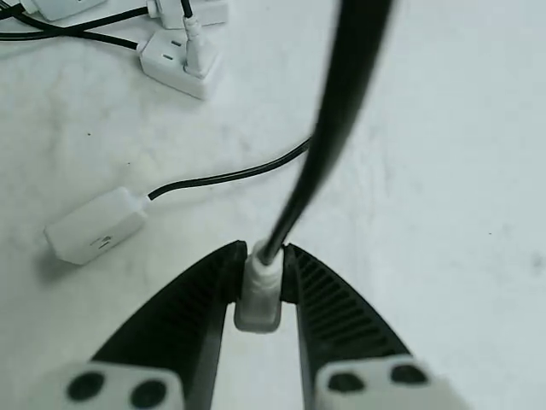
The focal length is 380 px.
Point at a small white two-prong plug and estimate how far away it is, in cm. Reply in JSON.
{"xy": [258, 295], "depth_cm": 12.4}
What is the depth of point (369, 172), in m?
0.252
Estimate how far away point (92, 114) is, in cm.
24.7
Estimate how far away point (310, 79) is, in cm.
26.8
